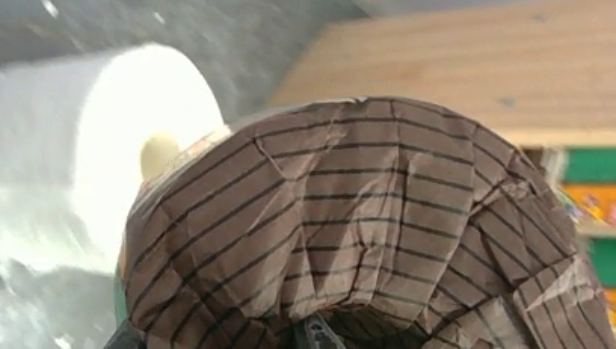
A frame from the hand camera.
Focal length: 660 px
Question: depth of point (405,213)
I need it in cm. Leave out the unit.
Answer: 13.4

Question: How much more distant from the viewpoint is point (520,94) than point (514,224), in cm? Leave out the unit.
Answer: 36.0

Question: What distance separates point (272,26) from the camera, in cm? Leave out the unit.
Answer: 60.1

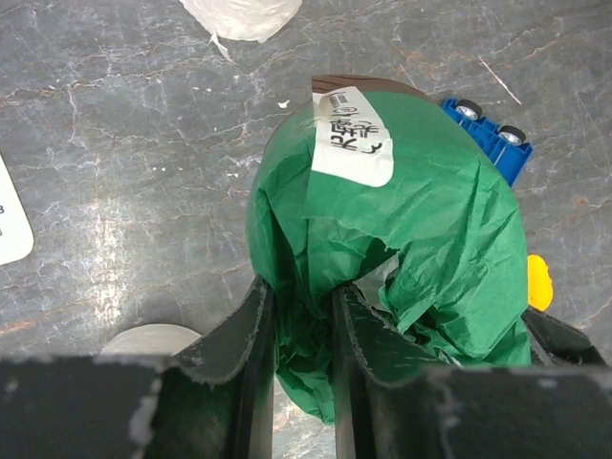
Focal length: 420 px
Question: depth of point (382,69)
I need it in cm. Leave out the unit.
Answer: 39.0

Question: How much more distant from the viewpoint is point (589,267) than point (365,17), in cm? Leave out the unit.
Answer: 9.4

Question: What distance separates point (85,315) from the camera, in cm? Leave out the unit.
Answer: 34.5

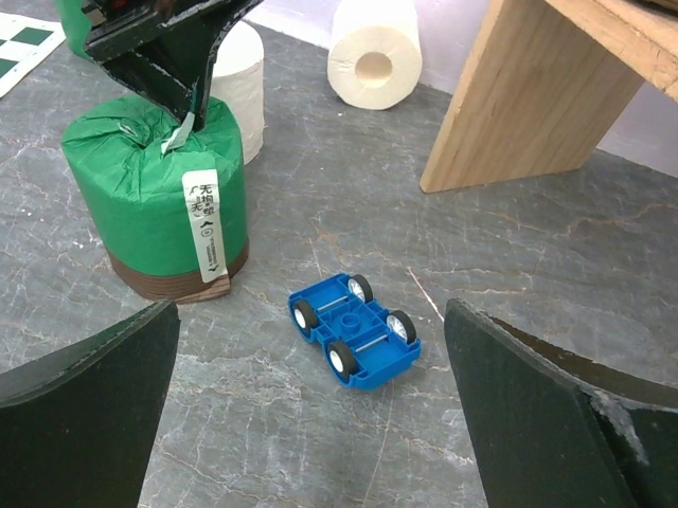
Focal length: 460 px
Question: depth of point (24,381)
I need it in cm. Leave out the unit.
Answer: 7.8

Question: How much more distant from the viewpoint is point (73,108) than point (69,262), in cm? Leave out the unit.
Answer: 11.4

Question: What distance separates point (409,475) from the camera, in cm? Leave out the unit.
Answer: 29.2

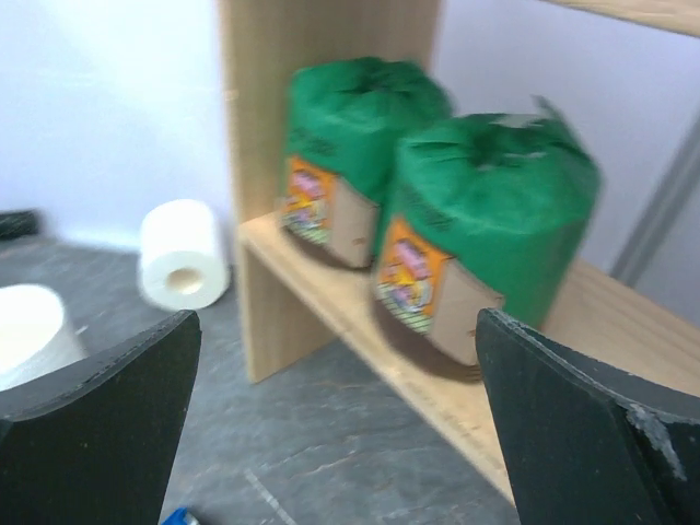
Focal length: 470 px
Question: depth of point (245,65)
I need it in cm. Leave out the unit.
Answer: 30.9

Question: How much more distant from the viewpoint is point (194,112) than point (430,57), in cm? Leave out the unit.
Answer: 15.5

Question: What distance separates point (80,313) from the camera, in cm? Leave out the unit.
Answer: 57.4

